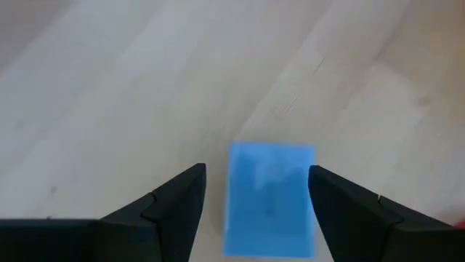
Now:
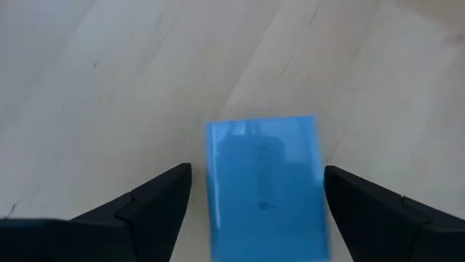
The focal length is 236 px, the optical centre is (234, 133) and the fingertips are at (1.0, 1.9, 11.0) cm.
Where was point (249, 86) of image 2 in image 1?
[261, 115]
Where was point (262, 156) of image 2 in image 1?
[268, 173]
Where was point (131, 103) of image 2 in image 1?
[163, 116]
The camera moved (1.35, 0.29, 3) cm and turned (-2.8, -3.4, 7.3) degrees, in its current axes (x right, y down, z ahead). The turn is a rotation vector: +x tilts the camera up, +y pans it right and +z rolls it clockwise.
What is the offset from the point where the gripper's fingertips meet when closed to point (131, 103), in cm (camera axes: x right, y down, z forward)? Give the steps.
Same point in image 1: (163, 116)
Lens distortion: small
Corrected for the turn = (163, 116) rotated by (2.8, 3.4, -7.3) degrees = (175, 113)
Parallax in x = 175 - 131 = 44 px
Pixels from centre = 175 - 234 = -59 px
Depth = (focal length * move right - pixels from centre * move ahead) / parallax = (236 * 1.35 - (-59) * 3) / 44 = (318.6 - (-177)) / 44 = 495.6 / 44 = 11.3 cm
Right of the camera = (x - centre x) * depth / focal length = (131 - 234) * 11.3 / 236 = -4.9 cm
Down from the camera = (y - centre y) * depth / focal length = (103 - 133) * 11.3 / 236 = -1.4 cm
Offset = (right, down, depth) - fingertips = (-4.9, -1.4, 11.3) - (1.0, 1.9, 11.0) = (-5.9, -3.3, 0.3) cm
Would the fingertips close on that exact spot? no
